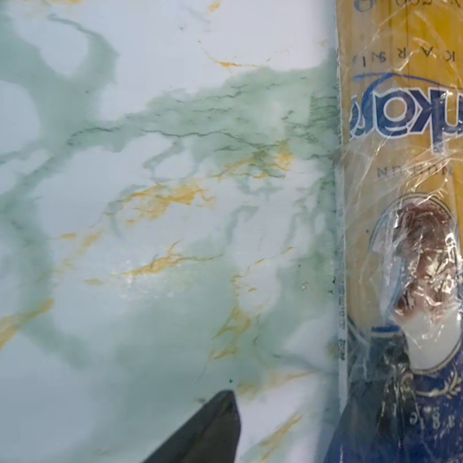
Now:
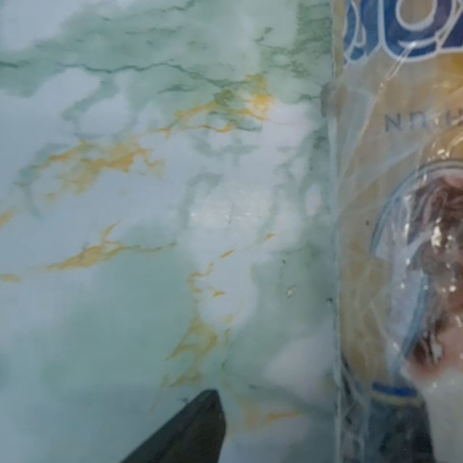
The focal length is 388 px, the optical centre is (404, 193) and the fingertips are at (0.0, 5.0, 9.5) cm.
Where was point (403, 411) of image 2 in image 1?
[392, 340]
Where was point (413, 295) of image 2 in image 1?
[397, 270]
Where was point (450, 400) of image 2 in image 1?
[419, 330]
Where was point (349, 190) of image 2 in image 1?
[354, 212]
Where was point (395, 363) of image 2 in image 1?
[386, 312]
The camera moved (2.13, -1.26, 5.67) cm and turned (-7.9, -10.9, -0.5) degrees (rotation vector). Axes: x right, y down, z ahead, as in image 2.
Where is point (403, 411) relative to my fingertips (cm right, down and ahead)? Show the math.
In image 1: (392, 340)
Lens distortion: small
Without the rotation = (392, 340) rotated by (7.9, 10.9, 0.5) degrees = (464, 283)
Parallax in y = 283 - 411 = -128 px
Pixels from centre = 283 - 193 = 90 px
Depth = (focal length × move down - pixels from centre × move ahead) / parallax = (388 × (-1.26) - 90 × 5.67) / (-128) = (-488.88 - 510.3) / (-128) = -999.18 / (-128) = 7.8 cm
Right of the camera ≈ 0.0 cm
Down from the camera ≈ 4.1 cm
From the fingertips = (right, down, depth) - fingertips = (0.0, 4.1, 7.8) - (0.0, 5.0, 9.5) = (0.0, -0.9, -1.7) cm
Between the fingers? maybe
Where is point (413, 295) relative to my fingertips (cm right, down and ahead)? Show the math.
In image 1: (397, 270)
Lens distortion: small
Without the rotation = (397, 270) rotated by (7.9, 10.9, 0.5) degrees = (471, 216)
Parallax in y = 216 - 295 = -79 px
Pixels from centre = 216 - 193 = 23 px
Depth = (focal length × move down - pixels from centre × move ahead) / parallax = (388 × (-1.26) - 23 × 5.67) / (-79) = (-488.88 - 130.41) / (-79) = -619.29 / (-79) = 7.8 cm
Right of the camera = (x - centre x) × depth / focal length = (413 - 404) × 7.8 / 388 = 0.2 cm
Down from the camera = (y - centre y) × depth / focal length = (295 - 193) × 7.8 / 388 = 2.1 cm
From the fingertips = (right, down, depth) - fingertips = (0.2, 2.1, 7.8) - (0.0, 5.0, 9.5) = (0.2, -2.9, -1.7) cm
Between the fingers? no
